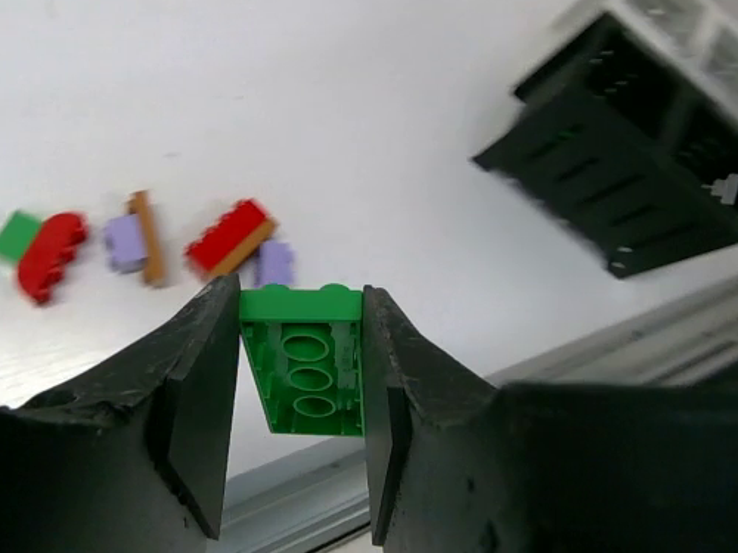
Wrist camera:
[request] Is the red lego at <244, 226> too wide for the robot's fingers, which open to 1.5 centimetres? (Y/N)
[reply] Y
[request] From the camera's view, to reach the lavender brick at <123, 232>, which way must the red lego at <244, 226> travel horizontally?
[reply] left
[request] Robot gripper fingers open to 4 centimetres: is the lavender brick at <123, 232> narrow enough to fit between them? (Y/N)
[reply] Y
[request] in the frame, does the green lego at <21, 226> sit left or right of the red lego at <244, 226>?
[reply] left
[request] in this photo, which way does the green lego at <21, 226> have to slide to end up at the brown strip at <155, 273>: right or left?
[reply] right
